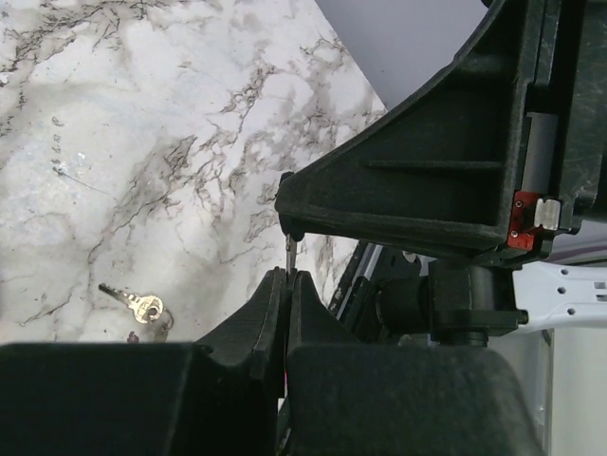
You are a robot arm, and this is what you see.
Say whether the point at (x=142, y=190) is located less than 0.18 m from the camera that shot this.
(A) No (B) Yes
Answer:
(A) No
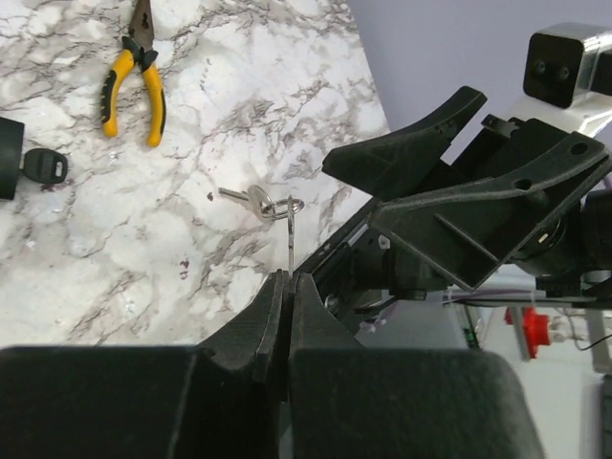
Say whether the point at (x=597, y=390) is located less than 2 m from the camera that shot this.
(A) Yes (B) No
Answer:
(A) Yes
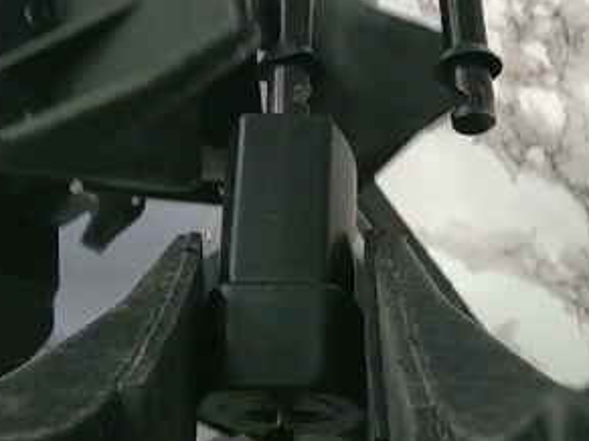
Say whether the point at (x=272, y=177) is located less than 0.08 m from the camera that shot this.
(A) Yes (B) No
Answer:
(B) No
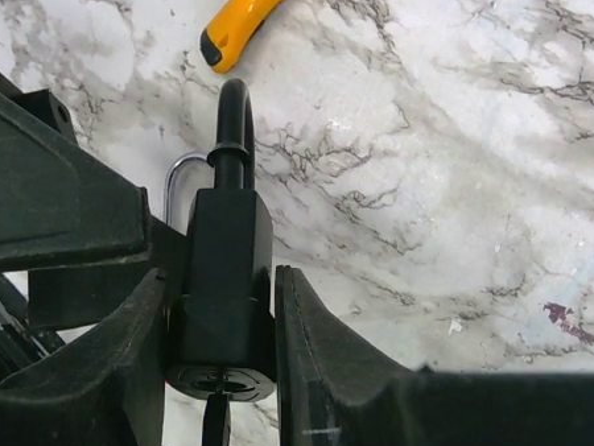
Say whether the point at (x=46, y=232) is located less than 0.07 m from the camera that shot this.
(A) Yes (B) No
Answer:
(B) No
